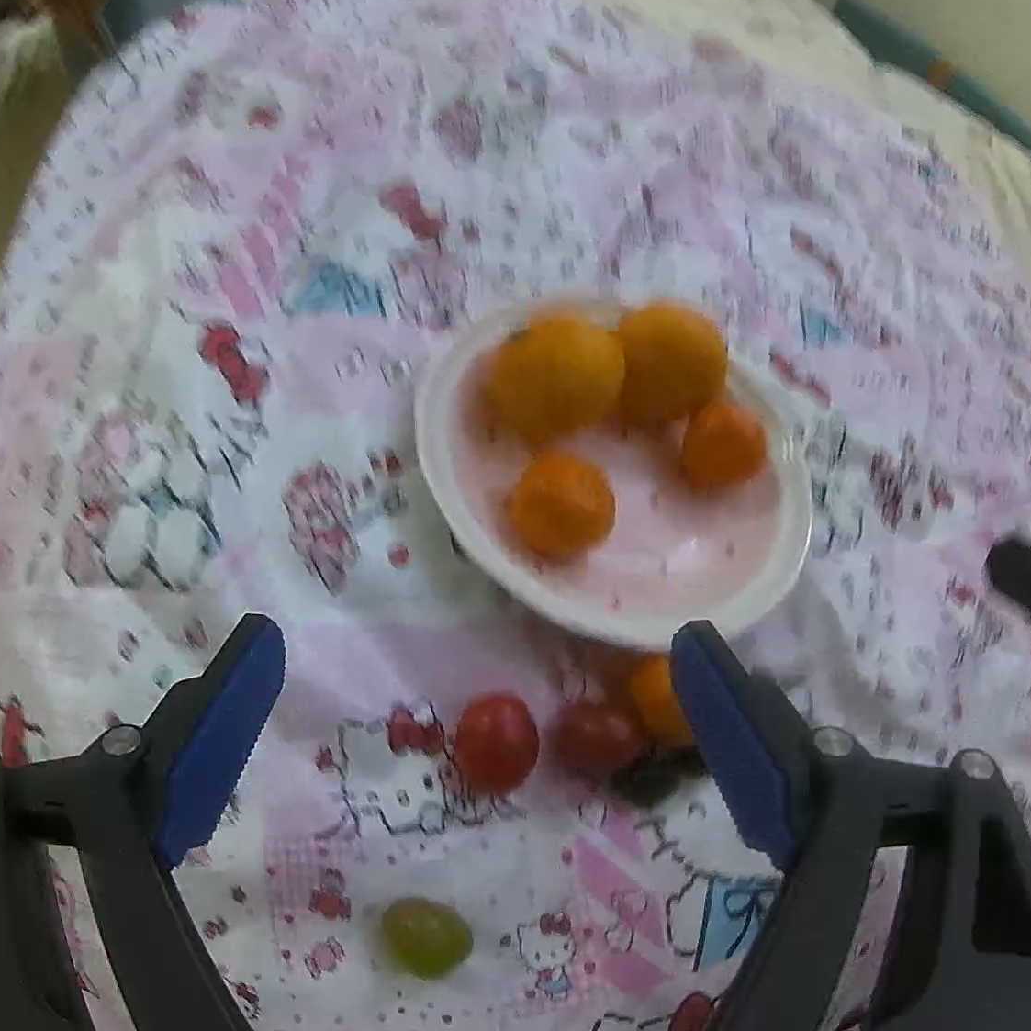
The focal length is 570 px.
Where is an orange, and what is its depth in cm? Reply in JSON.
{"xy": [561, 504], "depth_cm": 22.1}
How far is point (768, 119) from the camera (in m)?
0.425
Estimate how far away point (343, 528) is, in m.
0.223
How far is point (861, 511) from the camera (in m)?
0.269
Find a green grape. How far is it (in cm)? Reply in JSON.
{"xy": [428, 935], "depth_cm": 14.2}
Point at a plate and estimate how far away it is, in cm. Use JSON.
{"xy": [683, 554], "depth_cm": 25.1}
